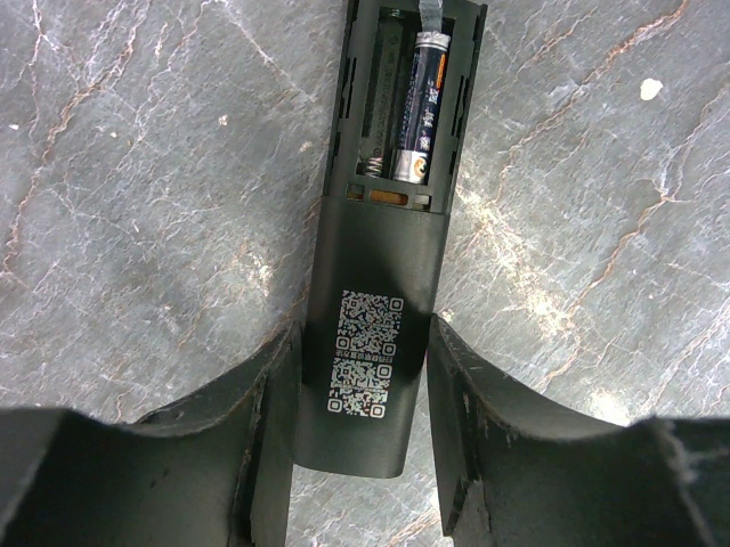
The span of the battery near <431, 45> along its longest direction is 41 millimetres.
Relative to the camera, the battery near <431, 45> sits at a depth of 123 millimetres.
